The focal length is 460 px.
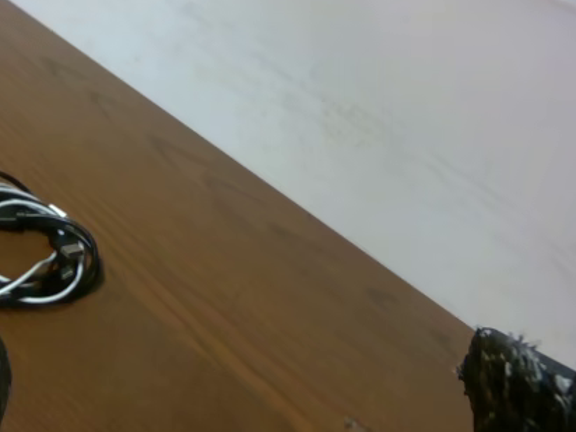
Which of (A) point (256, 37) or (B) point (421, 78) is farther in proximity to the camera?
(A) point (256, 37)

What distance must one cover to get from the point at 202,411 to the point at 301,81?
437 millimetres

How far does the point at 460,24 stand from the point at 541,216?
23.7 cm

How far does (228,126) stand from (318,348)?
0.359m

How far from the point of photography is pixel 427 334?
20.90 inches

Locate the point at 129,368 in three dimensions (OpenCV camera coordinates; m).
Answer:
(-0.103, 0.099, 0.284)

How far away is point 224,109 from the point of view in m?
0.638

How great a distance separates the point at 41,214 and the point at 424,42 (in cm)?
45.5

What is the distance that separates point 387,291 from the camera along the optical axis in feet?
1.856

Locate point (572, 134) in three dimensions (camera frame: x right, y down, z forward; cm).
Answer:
(30.5, -8.8, 53.2)

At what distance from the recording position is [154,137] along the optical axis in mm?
571

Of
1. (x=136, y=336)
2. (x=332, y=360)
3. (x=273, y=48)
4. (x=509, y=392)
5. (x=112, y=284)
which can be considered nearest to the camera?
(x=509, y=392)

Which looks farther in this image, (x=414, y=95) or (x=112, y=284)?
(x=414, y=95)

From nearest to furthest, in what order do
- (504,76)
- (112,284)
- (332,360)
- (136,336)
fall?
(136,336) → (112,284) → (332,360) → (504,76)

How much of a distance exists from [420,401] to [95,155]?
15.66 inches

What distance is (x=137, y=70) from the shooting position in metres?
0.663

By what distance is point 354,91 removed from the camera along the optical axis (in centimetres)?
58.3

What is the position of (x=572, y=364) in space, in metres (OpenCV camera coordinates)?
(0.341, 0.180, 0.595)

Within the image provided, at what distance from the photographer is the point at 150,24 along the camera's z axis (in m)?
0.639

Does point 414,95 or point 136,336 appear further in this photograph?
point 414,95

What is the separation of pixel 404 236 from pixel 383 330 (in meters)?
0.161

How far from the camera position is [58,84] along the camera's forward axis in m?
0.550

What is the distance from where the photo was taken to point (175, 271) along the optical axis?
0.384 m
